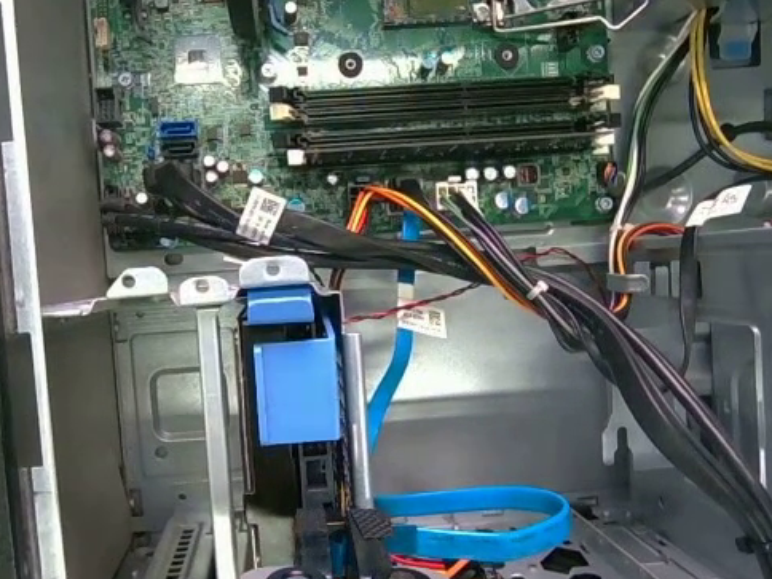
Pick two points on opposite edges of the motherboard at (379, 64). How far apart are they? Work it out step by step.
Actual size: about 24.5 cm
Endpoints: (94, 64), (608, 64)
Size in pixels = 608 - 94 = 514 px
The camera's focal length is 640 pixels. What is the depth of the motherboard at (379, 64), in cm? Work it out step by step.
Depth = focal length * actual size / size in pixels = 640 * 24.5 / 514 = 30.5 cm
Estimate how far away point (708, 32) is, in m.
0.314
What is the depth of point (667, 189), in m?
0.314
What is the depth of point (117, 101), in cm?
29.0
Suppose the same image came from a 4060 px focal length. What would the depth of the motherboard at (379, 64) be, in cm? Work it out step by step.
Depth = focal length * actual size / size in pixels = 4060 * 24.5 / 514 = 193.5 cm
